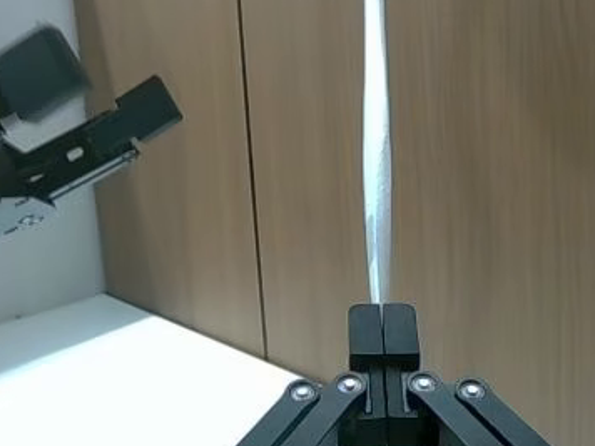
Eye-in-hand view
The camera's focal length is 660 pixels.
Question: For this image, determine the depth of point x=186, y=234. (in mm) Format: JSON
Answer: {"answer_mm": 793}

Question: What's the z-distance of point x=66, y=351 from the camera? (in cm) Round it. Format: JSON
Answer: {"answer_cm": 79}

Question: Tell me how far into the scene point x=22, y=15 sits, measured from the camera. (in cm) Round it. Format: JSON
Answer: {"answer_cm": 86}

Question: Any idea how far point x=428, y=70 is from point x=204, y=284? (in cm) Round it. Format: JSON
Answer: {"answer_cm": 41}

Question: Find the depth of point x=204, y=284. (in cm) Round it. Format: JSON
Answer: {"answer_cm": 79}

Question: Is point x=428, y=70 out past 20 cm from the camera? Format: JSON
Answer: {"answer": true}

